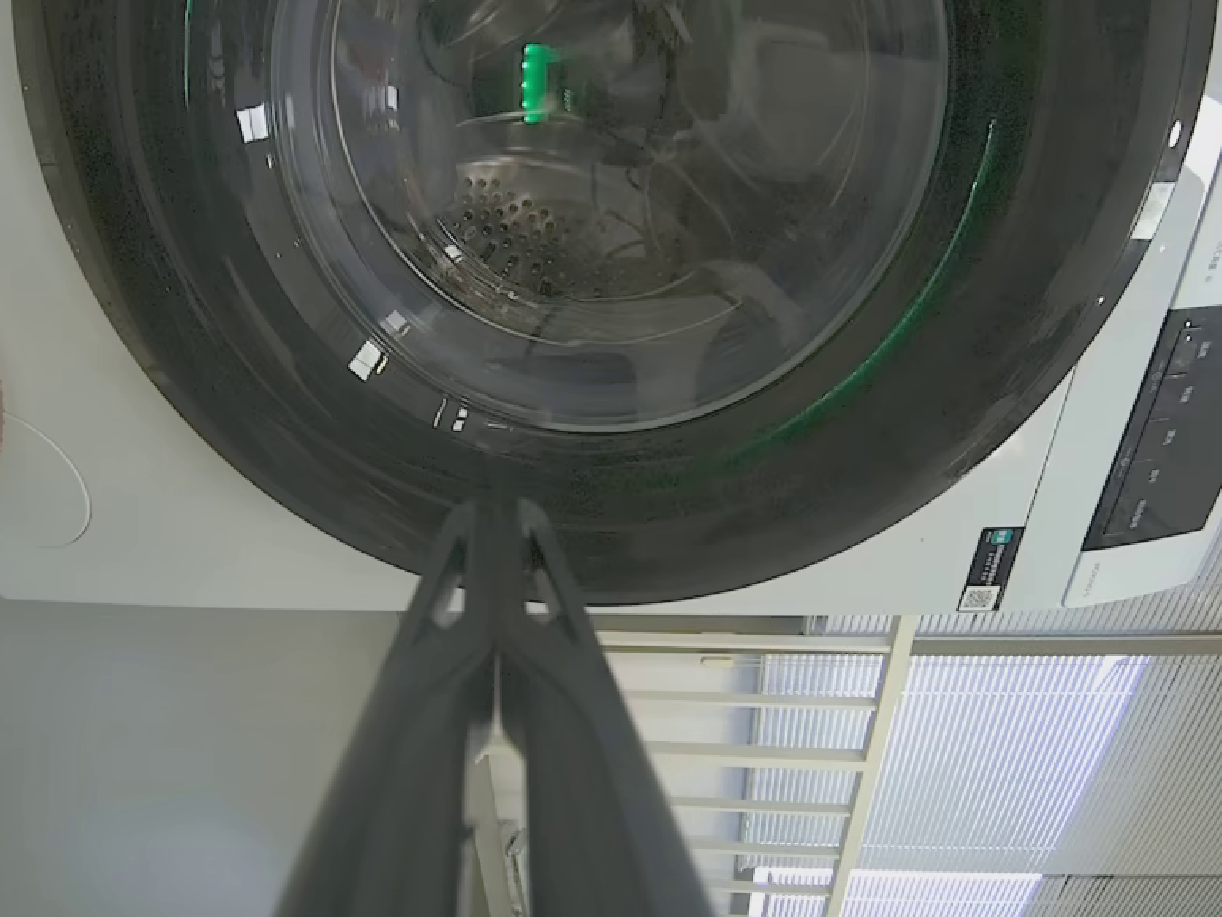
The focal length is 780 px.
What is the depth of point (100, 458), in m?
0.452
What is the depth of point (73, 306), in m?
0.402
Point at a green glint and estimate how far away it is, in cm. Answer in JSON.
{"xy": [535, 70], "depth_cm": 34.1}
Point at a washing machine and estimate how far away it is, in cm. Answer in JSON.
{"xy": [648, 173], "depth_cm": 35.4}
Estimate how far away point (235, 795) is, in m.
0.875
